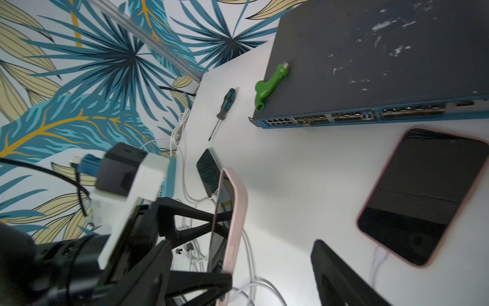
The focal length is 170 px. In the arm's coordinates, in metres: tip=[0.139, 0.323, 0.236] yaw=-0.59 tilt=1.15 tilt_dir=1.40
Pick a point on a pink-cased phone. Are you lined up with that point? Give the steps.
Pink-cased phone: at (416, 126)
Spot straight below the gripper: (348, 255)
Offset right in the image ~ 0.123 m
Offset up in the image ~ 0.143 m
Image right, in the arm's axes = (cos(yaw), sin(yaw)) = (cos(-0.59), sin(-0.59)) = (0.831, -0.556)
Image up, in the arm's axes = (-sin(yaw), cos(yaw)) = (0.556, 0.831)
Move = offset right * image right + offset up * image up = 0.123 * (0.831, -0.556) + 0.143 * (0.556, 0.831) = (0.182, 0.050) m
New position = tip + move = (0.139, 0.323) + (0.182, 0.050) = (0.321, 0.373) m
Length of the move = sqrt(0.182**2 + 0.050**2) = 0.189 m
Lined up (within 0.02 m)? 0.189 >= 0.02, so no
